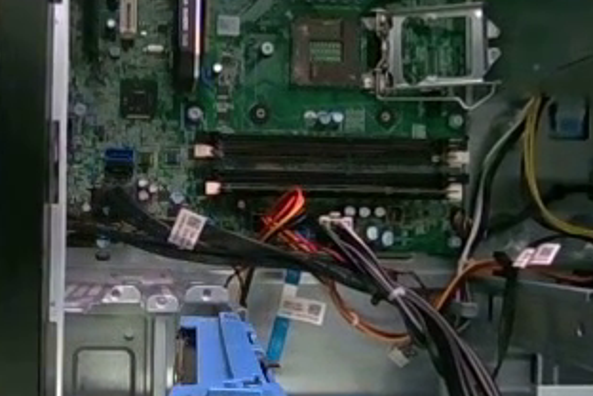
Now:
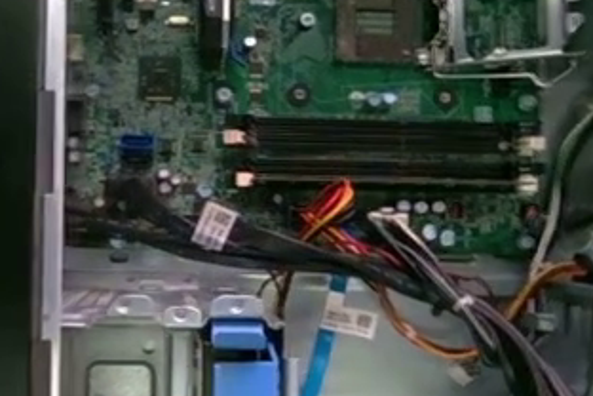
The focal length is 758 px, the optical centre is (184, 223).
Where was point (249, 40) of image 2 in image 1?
[217, 66]
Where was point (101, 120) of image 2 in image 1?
[88, 136]
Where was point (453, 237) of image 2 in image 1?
[392, 237]
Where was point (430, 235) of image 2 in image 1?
[373, 235]
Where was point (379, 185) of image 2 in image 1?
[328, 193]
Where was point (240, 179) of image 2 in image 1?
[209, 188]
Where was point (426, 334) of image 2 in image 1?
[369, 321]
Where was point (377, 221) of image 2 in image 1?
[326, 224]
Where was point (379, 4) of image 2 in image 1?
[329, 36]
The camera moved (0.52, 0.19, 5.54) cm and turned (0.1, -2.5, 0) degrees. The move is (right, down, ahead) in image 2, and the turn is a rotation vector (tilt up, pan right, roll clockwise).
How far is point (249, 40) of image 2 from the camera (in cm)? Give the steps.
Same point in image 1: (217, 66)
Lens distortion: small
Without the rotation = (217, 66) rotated by (-0.1, 2.5, 0) degrees = (250, 67)
Shift in y = 67 - 40 = 27 px
Pixels from centre = 67 - 223 = -156 px
Depth = (focal length * move down - pixels from centre * move ahead) / shift = (758 * 0.19 - (-156) * 5.54) / 27 = (144.02 - (-864.24)) / 27 = 1008.26 / 27 = 37.3 cm
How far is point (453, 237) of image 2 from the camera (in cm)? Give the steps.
Same point in image 1: (392, 237)
Lens distortion: small
Without the rotation = (392, 237) rotated by (-0.1, 2.5, 0) degrees = (428, 239)
Shift in x = 428 - 453 = -25 px
Pixels from centre = 428 - 184 = 244 px
Depth = (focal length * move right - pixels from centre * move ahead) / shift = (758 * 0.52 - 244 * 5.54) / (-25) = (394.16 - 1351.76) / (-25) = -957.6 / (-25) = 38.3 cm
